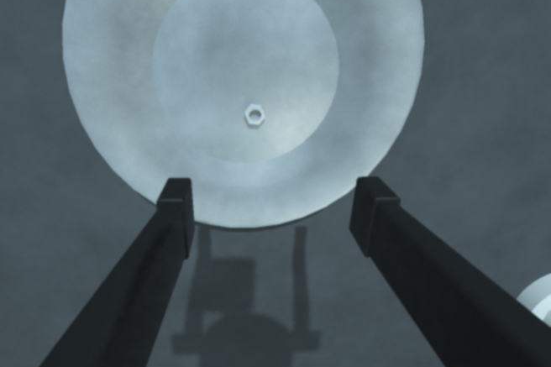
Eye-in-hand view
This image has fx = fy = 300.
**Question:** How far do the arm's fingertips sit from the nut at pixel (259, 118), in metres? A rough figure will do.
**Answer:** 0.10 metres

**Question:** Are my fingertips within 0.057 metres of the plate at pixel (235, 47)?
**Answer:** no

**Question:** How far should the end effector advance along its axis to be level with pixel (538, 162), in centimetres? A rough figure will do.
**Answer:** 12 centimetres

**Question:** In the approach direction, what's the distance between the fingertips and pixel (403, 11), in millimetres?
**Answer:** 91 millimetres

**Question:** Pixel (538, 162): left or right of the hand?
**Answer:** right

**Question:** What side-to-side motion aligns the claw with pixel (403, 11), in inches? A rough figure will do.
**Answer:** right: 3 inches

